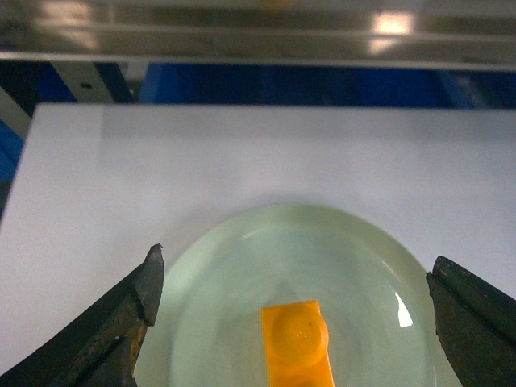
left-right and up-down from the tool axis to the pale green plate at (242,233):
Left by 2.3 cm / down by 5.8 cm
